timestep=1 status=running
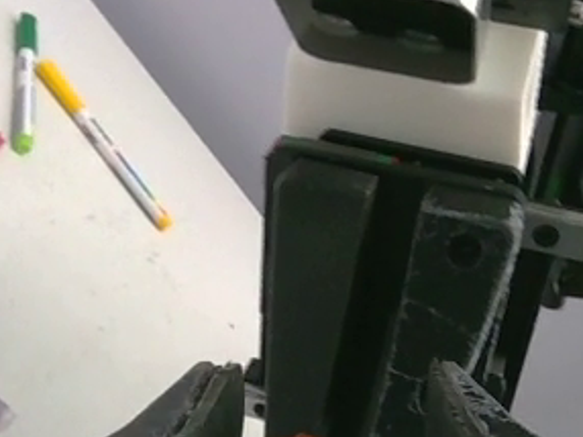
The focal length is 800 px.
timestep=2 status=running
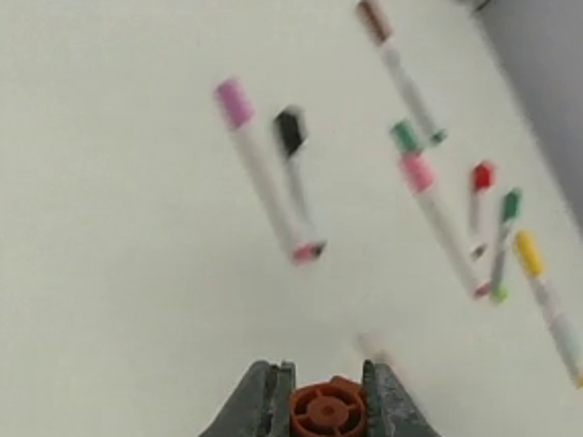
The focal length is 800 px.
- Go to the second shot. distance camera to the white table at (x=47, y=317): 338 millimeters
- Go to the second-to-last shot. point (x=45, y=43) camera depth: 600 millimeters
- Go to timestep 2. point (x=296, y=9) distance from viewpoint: 590 millimeters
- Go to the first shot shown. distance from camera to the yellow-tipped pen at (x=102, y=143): 564 millimeters
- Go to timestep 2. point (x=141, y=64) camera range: 452 millimeters
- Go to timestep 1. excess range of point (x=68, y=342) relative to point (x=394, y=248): 247 millimeters
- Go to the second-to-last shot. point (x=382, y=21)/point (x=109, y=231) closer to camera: point (x=382, y=21)
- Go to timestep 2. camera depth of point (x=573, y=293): 679 millimeters
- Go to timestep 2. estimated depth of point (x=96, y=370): 341 millimeters
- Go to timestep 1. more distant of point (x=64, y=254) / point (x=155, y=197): point (x=155, y=197)
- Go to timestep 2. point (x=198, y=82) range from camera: 477 millimeters
